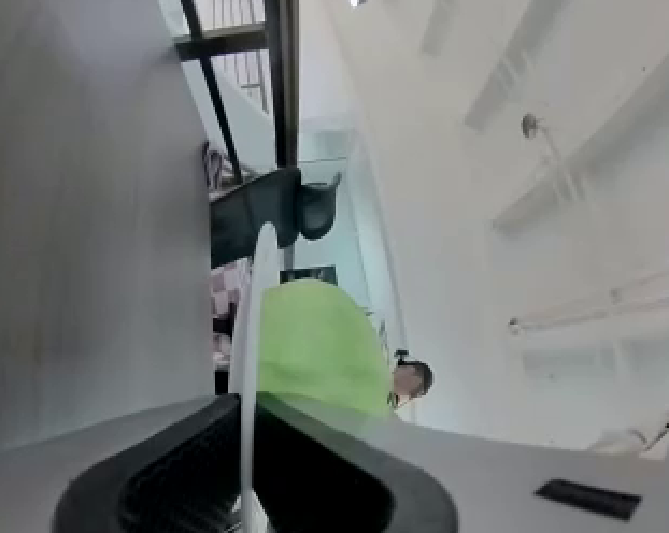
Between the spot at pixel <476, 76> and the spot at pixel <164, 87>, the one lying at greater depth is the spot at pixel <476, 76>.
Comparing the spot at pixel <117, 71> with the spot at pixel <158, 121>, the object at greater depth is the spot at pixel <158, 121>.
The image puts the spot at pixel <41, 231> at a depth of 16.9 cm.
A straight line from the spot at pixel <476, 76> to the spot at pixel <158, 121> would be 379.2 cm long.
